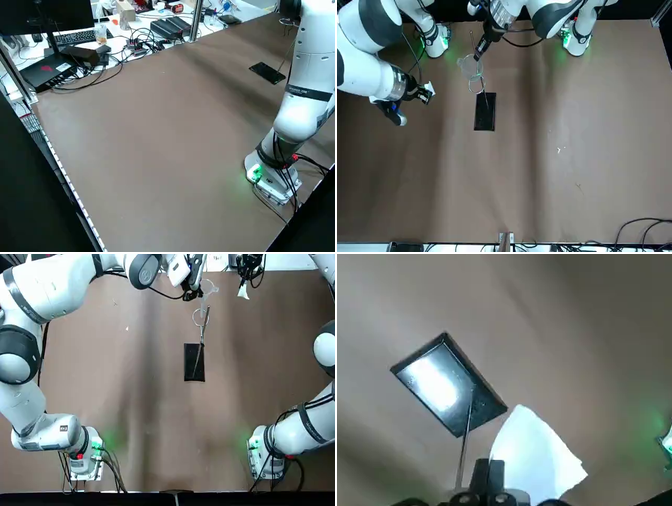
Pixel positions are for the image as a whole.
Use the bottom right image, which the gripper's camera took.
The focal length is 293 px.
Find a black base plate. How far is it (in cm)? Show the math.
Pixel: (436, 383)
Opposite edges: (417, 350), (479, 426)
Size in pixels = √((479 - 417)² + (426 - 350)²) = 98 px
Physical size ≈ 20.3 cm
Distance from the camera = focal length × physical size / size in pixels = 293 × 20.3 / 98 = 60.7 cm
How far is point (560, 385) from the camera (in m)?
0.60
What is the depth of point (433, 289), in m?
0.49
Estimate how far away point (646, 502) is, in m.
0.79
